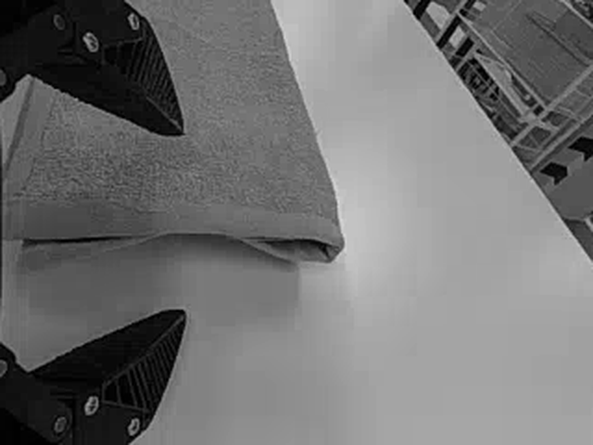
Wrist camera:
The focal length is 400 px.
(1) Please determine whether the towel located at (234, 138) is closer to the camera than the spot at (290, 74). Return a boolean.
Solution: true
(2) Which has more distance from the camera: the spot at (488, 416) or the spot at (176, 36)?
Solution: the spot at (176, 36)
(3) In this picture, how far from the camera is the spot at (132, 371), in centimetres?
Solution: 14.4 cm
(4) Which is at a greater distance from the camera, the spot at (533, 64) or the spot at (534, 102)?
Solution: the spot at (534, 102)
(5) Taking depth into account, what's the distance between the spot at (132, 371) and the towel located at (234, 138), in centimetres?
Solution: 14.2 cm
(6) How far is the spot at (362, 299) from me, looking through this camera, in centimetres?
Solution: 24.8 cm
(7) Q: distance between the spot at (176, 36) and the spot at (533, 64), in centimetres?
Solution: 159.4 cm
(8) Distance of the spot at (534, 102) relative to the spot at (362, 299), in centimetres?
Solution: 210.1 cm
